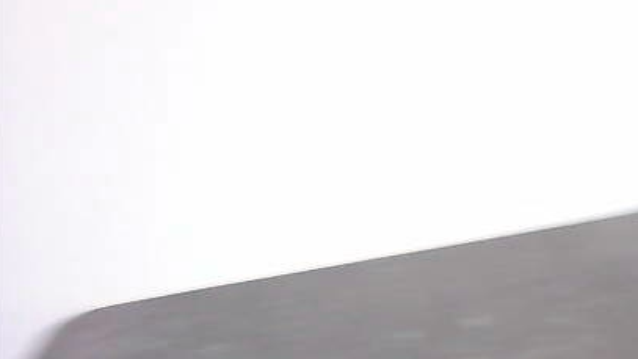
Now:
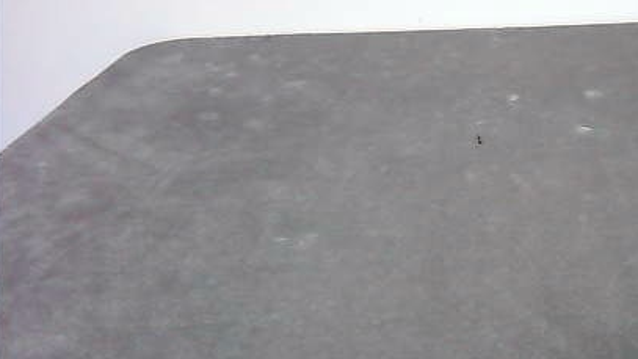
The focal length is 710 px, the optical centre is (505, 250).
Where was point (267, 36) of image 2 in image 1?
[171, 291]
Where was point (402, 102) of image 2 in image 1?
[306, 351]
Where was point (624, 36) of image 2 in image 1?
[491, 245]
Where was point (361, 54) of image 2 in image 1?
[262, 299]
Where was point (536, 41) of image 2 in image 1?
[417, 261]
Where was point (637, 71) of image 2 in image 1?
[505, 283]
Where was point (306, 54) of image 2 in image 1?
[211, 306]
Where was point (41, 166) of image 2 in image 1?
out of view
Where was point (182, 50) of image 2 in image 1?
[91, 320]
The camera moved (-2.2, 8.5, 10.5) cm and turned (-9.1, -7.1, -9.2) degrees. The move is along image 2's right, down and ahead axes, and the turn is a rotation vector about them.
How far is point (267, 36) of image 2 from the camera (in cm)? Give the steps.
Same point in image 1: (171, 291)
Lens distortion: small
Without the rotation = (171, 291) rotated by (9.1, 7.1, 9.2) degrees = (277, 134)
Disparity in y = 134 - 36 = 98 px
Pixels from centre = 134 - 250 = -116 px
Depth = (focal length × move down - pixels from centre × move ahead) / disparity = (710 × 8.5 - (-116) × 10.5) / 98 = (6035 - (-1218)) / 98 = 7253 / 98 = 74.0 cm
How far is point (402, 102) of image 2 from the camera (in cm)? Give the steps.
Same point in image 1: (306, 351)
Lens distortion: small
Without the rotation = (306, 351) rotated by (9.1, 7.1, 9.2) degrees = (395, 212)
Disparity in y = 212 - 102 = 110 px
Pixels from centre = 212 - 250 = -38 px
Depth = (focal length × move down - pixels from centre × move ahead) / disparity = (710 × 8.5 - (-38) × 10.5) / 110 = (6035 - (-399)) / 110 = 6434 / 110 = 58.5 cm
